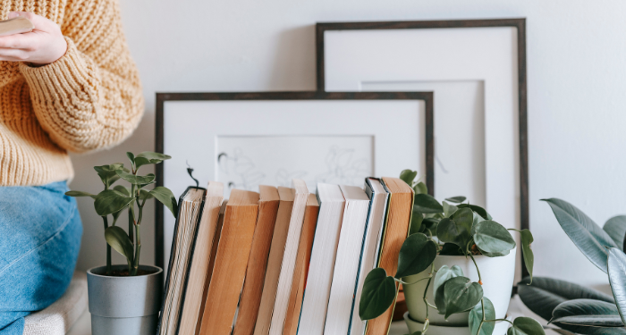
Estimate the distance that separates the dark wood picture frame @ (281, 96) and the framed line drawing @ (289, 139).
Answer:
approx 6.9 cm
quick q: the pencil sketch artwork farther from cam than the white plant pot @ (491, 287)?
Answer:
yes
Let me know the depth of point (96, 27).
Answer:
65.9 cm or so.
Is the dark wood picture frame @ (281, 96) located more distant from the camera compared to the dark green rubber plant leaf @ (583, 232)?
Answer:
yes
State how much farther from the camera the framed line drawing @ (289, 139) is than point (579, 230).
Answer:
Something like 11.3 cm.
